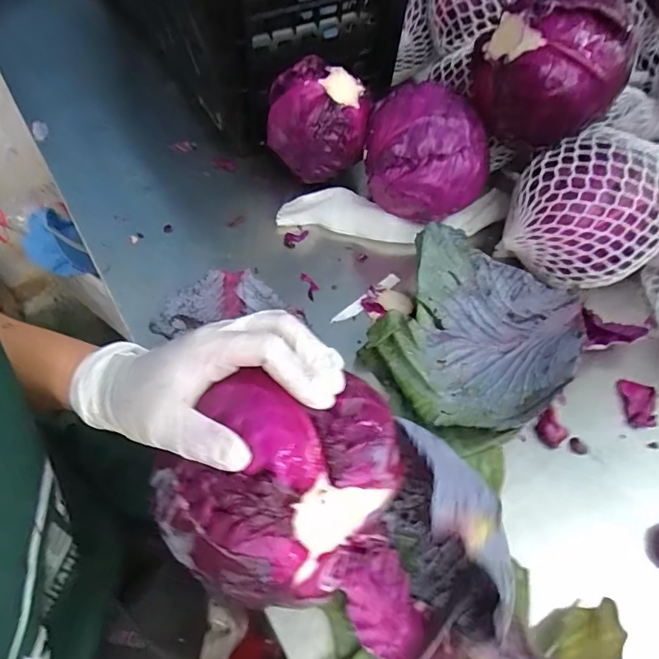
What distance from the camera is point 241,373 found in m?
0.258

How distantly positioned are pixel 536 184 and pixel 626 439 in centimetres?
23.4

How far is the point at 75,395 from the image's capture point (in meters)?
0.279

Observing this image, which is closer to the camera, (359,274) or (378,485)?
(378,485)

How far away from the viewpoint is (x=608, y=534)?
1.222ft

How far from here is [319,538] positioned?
24.0cm

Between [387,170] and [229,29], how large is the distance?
8.74 inches

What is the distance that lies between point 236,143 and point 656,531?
562 mm

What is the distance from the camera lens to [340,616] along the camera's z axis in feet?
1.035

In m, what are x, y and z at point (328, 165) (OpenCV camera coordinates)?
(-0.001, -0.175, 0.512)

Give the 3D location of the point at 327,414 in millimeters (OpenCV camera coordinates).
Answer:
(-1, 44, 248)

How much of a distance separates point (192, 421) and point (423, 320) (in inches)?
9.90

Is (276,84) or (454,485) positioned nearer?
(454,485)

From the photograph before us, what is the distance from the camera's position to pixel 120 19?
0.782 metres

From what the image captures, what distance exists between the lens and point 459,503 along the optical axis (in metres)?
0.256

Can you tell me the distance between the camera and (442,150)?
0.427 meters

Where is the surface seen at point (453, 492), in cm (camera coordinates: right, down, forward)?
(6.6, 8.6, 25.8)

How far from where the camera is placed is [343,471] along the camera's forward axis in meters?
0.241

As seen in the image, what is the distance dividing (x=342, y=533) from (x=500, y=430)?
178 millimetres

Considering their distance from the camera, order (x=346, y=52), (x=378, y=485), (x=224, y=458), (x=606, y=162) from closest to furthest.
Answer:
(x=224, y=458) < (x=378, y=485) < (x=606, y=162) < (x=346, y=52)

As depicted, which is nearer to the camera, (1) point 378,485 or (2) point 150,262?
(1) point 378,485

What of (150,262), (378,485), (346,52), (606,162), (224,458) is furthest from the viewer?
(346,52)

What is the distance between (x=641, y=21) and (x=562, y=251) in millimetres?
274
